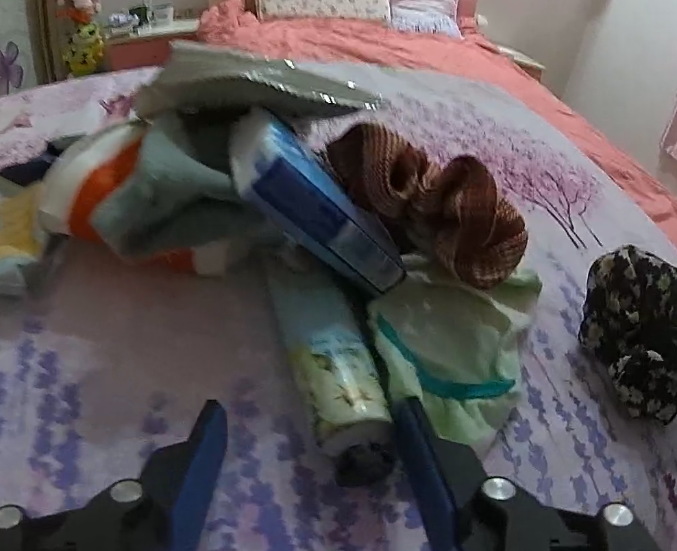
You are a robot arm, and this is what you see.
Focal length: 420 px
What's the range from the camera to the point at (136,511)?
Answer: 64 mm.
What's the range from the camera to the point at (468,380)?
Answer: 143 mm.
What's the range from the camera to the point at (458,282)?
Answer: 173 mm.
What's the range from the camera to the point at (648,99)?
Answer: 2047 mm.
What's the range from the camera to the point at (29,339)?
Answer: 133 mm.
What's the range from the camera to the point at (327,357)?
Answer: 129 mm.
